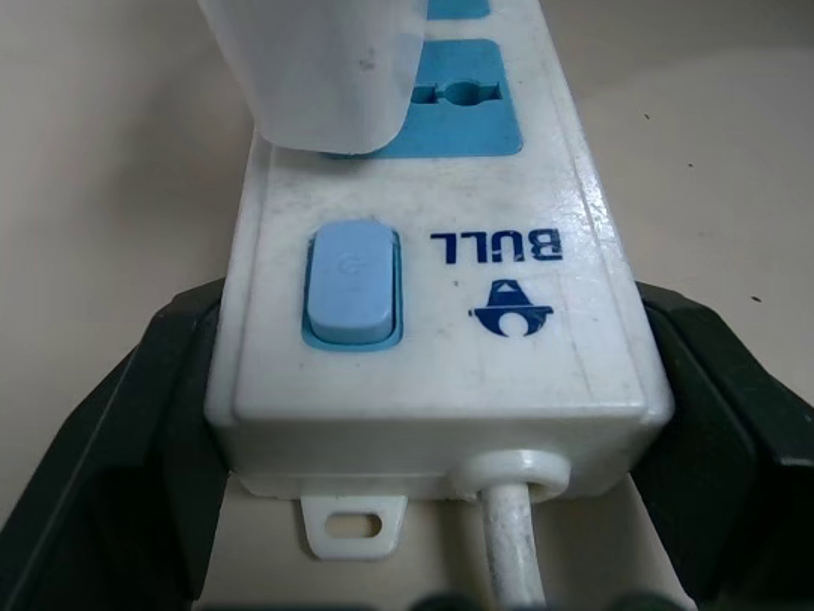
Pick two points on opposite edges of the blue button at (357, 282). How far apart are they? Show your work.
Actual size: about 1.1 cm
Endpoints: (309, 282), (393, 282)
Size in pixels = 393 - 309 = 84 px
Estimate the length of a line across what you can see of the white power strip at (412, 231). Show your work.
Actual size: about 5.9 cm
Endpoints: (225, 295), (594, 170)
Size in pixels = sqrt((594 - 225)^2 + (295 - 170)^2) = 390 px
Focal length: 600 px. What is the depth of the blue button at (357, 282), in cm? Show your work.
Depth = focal length * actual size / size in pixels = 600 * 1.1 / 84 = 7.9 cm
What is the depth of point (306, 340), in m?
0.08
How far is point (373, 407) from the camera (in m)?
0.07
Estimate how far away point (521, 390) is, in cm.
7.1
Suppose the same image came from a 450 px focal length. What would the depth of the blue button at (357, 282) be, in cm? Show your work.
Depth = focal length * actual size / size in pixels = 450 * 1.1 / 84 = 5.9 cm
